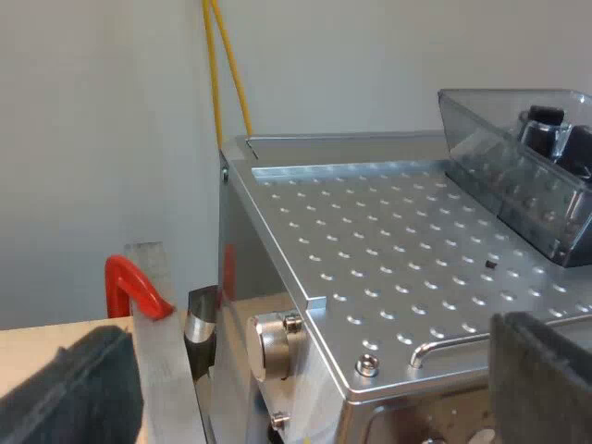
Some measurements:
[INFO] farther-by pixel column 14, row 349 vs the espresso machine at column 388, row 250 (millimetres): 359
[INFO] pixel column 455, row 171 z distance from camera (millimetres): 416
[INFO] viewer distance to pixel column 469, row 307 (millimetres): 285
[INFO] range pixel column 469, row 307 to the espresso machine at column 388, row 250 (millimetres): 60
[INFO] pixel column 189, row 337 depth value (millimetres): 649
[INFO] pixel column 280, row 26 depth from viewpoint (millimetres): 712
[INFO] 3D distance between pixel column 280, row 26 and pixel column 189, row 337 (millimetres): 401
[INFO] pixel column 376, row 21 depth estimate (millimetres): 750
